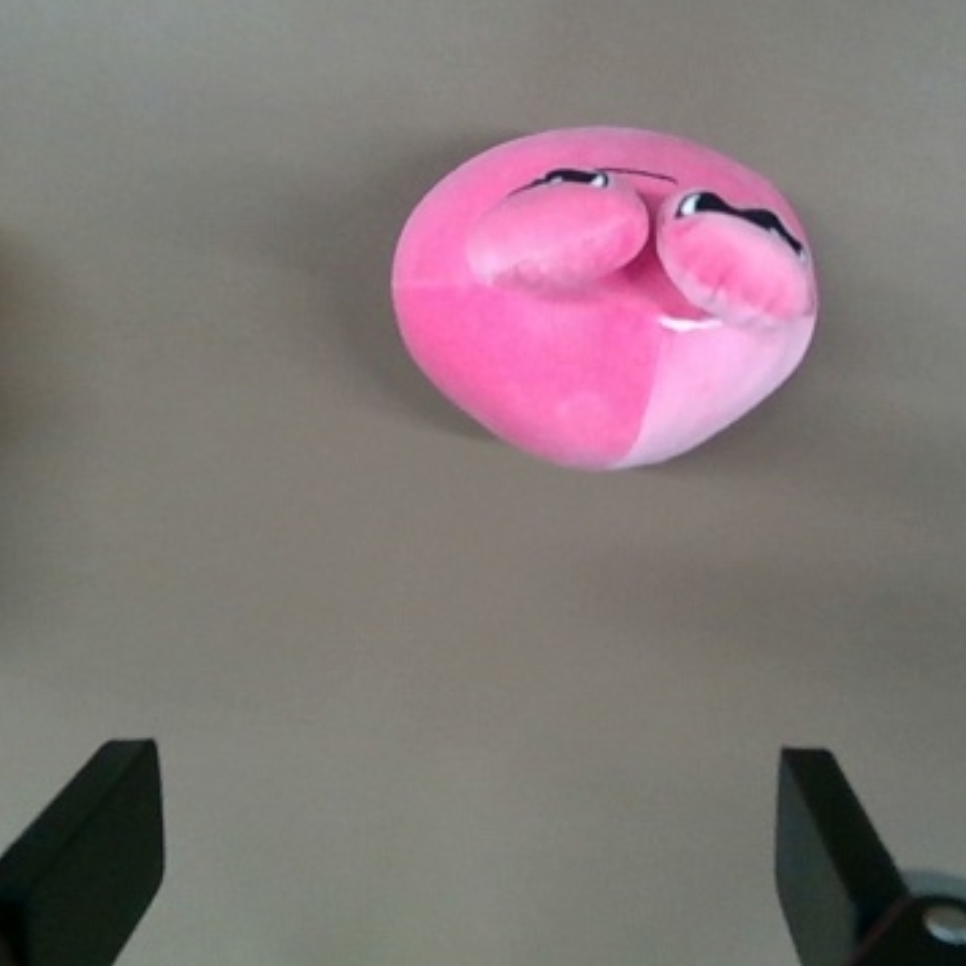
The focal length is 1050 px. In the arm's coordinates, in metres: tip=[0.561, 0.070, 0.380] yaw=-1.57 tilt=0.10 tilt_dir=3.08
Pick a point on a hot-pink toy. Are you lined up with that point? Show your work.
Hot-pink toy: at (655, 354)
Going straight down, the gripper lands at: (519, 402)
Offset right in the image ≈ 0.051 m
Offset up in the image ≈ 0.025 m
Image right, in the arm's axes = (cos(yaw), sin(yaw)) = (cos(-1.57), sin(-1.57)) = (0.001, -1.000)
Image up, in the arm's axes = (-sin(yaw), cos(yaw)) = (1.000, 0.001)
Move = offset right · image right + offset up · image up = 0.051 · (0.001, -1.000) + 0.025 · (1.000, 0.001) = (0.025, -0.051) m
Target = tip + move = (0.561, 0.070) + (0.025, -0.051) = (0.586, 0.019) m
Length of the move = √(0.025² + (-0.051)²) = 0.057 m
Lined up (within 0.02 m)? 0.057 ≥ 0.02, so no
